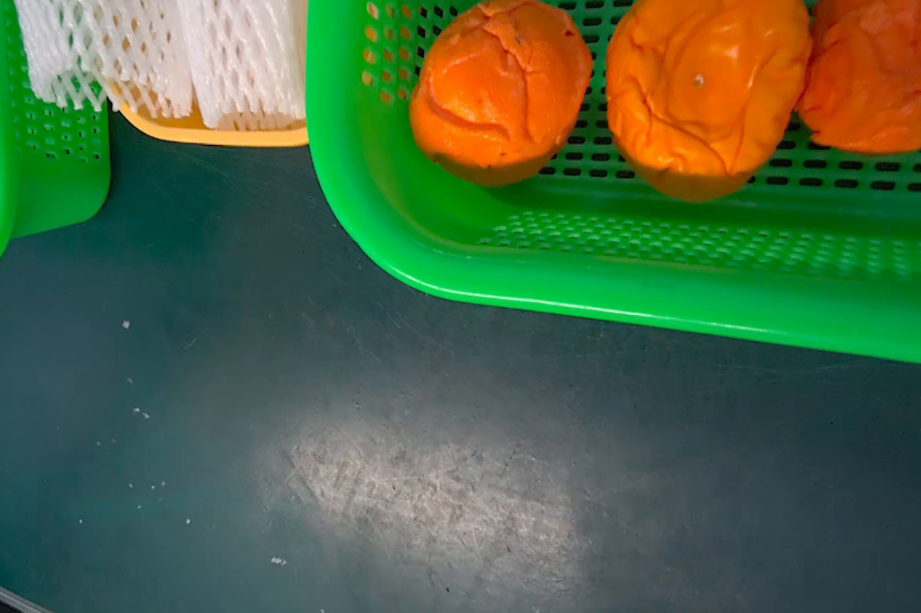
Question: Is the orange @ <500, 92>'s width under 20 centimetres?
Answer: yep

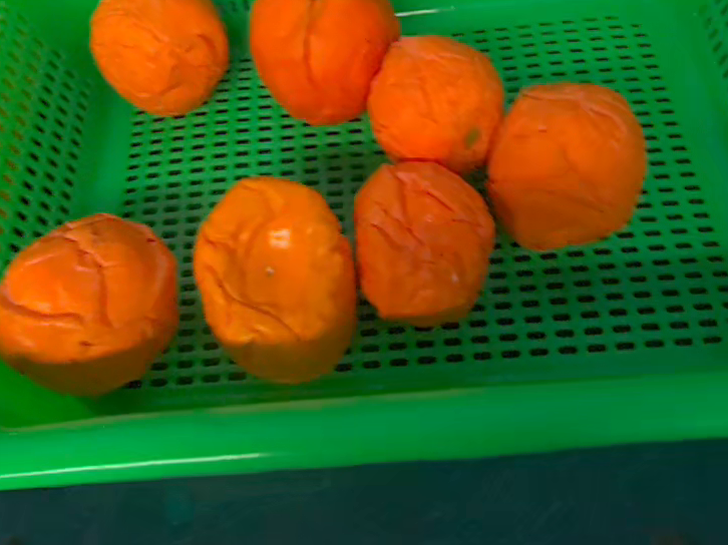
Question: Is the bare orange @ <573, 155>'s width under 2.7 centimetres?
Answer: nope

